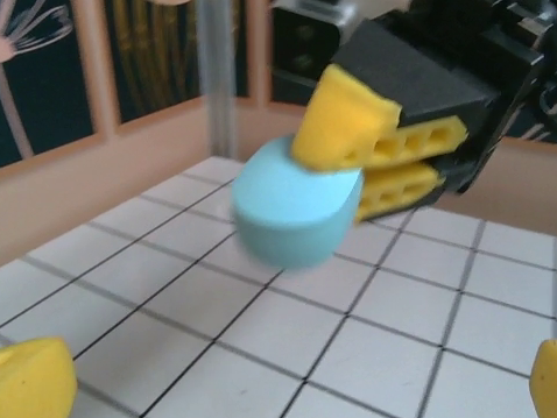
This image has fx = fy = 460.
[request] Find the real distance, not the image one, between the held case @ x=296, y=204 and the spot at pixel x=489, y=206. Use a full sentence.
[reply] The distance of the held case @ x=296, y=204 from the spot at pixel x=489, y=206 is about 664 millimeters.
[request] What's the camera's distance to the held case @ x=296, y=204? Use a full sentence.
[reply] The camera sees the held case @ x=296, y=204 at a depth of 148 millimeters.
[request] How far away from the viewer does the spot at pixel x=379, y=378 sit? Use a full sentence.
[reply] The spot at pixel x=379, y=378 is at a depth of 414 millimeters.
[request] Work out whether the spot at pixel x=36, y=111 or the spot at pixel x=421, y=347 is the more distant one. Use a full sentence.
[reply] Given the spot at pixel x=36, y=111 and the spot at pixel x=421, y=347, the farther one from the lens is the spot at pixel x=36, y=111.
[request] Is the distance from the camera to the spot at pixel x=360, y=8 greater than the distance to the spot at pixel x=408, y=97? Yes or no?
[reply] yes
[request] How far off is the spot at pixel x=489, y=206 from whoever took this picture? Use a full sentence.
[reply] The estimated depth of the spot at pixel x=489, y=206 from the camera is 723 millimeters.
